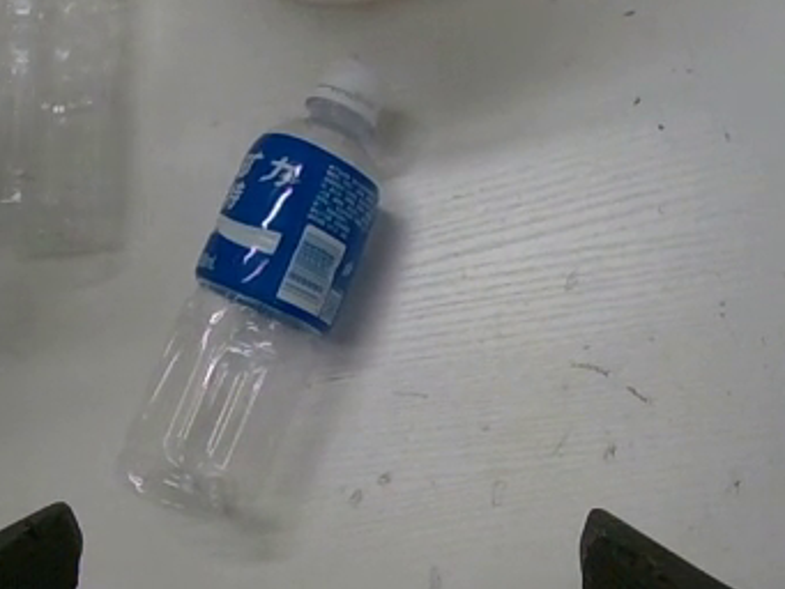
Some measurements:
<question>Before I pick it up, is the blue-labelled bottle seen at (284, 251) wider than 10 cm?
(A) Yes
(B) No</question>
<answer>B</answer>
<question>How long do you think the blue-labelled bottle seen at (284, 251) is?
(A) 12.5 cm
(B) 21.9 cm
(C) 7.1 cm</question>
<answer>B</answer>
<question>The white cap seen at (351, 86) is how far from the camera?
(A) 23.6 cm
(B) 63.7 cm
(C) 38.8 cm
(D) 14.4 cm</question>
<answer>C</answer>
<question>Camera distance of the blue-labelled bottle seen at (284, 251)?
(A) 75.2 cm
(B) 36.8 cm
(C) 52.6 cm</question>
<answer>B</answer>
